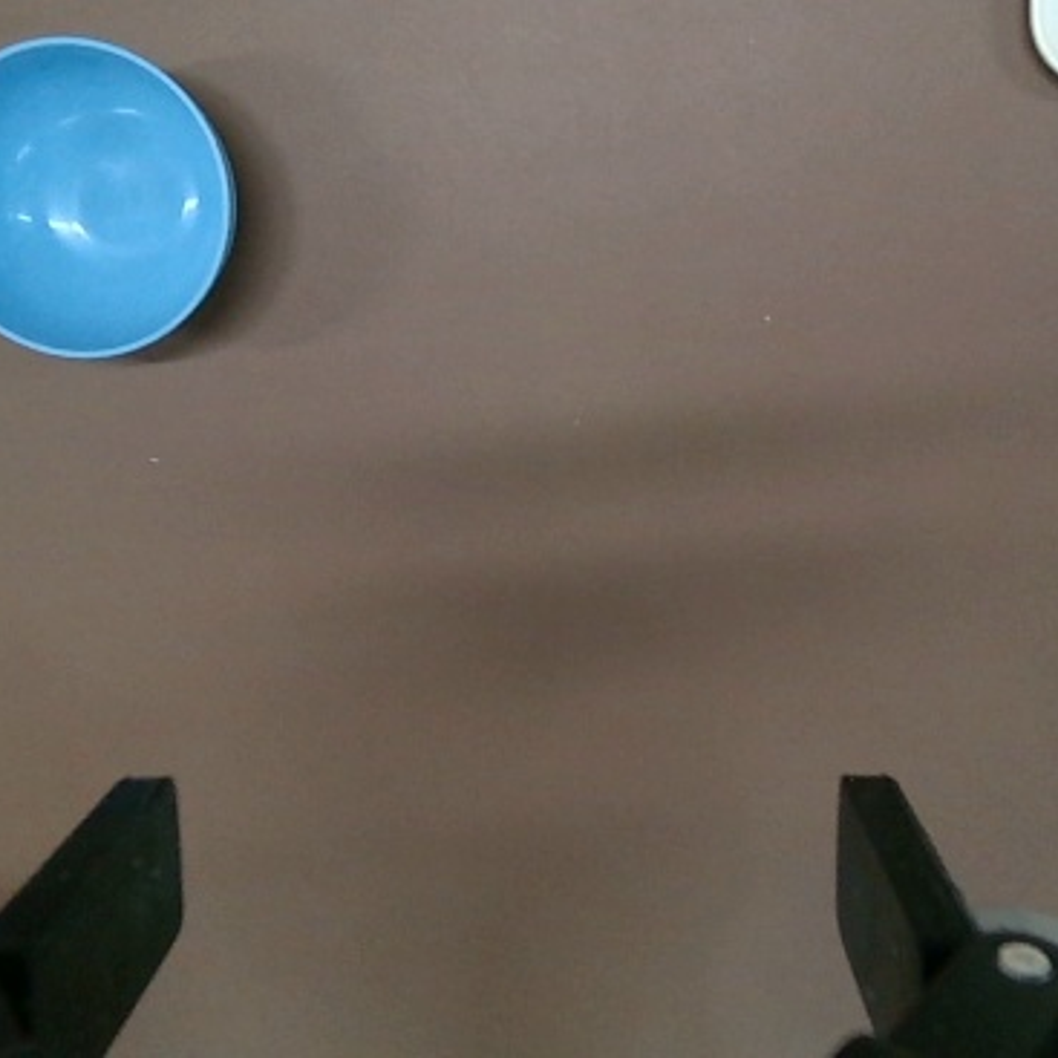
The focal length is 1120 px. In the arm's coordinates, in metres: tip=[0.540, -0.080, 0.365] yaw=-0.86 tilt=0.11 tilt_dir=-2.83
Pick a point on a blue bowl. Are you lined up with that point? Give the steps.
Blue bowl: at (76, 180)
Where the gripper would land: (594, 362)
Gap right in the image ≈ -0.236 m
Gap up in the image ≈ 0.091 m
Image right, in the arm's axes = (cos(yaw), sin(yaw)) = (cos(-0.86), sin(-0.86)) = (0.652, -0.758)
Image up, in the arm's axes = (-sin(yaw), cos(yaw)) = (0.758, 0.652)
Move = gap right × image right + gap up × image up = -0.236 × (0.652, -0.758) + 0.091 × (0.758, 0.652) = (-0.085, 0.238) m
Target = tip + move = (0.540, -0.080) + (-0.085, 0.238) = (0.455, 0.158) m
Length of the move = √((-0.085)² + 0.238²) = 0.253 m
Lined up (within 0.02 m)? 0.253 ≥ 0.02, so no
